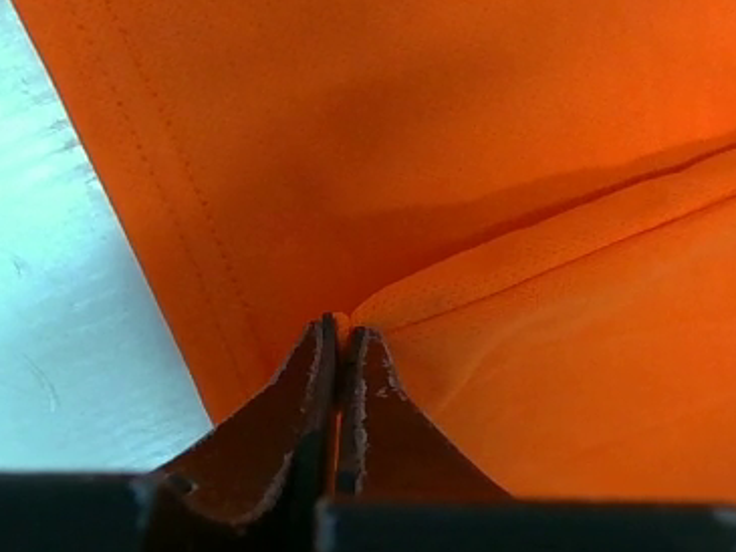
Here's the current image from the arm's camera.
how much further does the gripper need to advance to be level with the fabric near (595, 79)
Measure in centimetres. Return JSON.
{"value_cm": 6.6}
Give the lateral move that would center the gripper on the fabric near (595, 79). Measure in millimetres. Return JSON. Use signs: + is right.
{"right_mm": 55}
